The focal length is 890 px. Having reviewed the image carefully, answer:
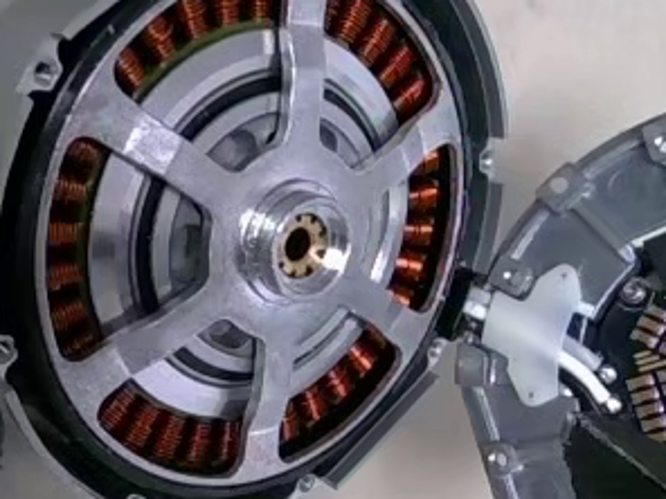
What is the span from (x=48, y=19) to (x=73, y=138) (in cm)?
1.4

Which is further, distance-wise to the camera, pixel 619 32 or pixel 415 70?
pixel 619 32

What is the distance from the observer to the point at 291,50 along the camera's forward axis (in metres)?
0.12

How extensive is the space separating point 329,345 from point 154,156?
0.146ft

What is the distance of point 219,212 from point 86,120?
21mm

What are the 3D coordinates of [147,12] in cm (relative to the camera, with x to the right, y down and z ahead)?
(-2.1, -2.7, 10.0)

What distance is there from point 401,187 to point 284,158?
0.094ft

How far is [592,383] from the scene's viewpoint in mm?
145

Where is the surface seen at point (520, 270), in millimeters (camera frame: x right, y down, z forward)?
(29, 3, 147)

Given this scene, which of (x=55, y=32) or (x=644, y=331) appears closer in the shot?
(x=55, y=32)

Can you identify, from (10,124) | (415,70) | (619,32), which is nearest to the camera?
(10,124)

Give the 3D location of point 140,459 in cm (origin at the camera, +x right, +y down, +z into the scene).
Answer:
(-2.5, 2.8, 11.4)

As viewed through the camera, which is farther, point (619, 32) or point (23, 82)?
point (619, 32)

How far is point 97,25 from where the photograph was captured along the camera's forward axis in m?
0.10

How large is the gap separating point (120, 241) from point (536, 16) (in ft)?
0.37

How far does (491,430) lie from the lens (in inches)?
5.80

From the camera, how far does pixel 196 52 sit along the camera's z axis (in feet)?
0.36

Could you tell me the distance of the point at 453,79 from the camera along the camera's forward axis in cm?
13.9

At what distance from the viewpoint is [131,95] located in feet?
0.34

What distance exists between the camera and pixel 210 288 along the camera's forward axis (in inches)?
4.45

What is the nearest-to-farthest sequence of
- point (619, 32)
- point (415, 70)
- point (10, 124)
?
1. point (10, 124)
2. point (415, 70)
3. point (619, 32)

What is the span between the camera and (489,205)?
15.0 cm
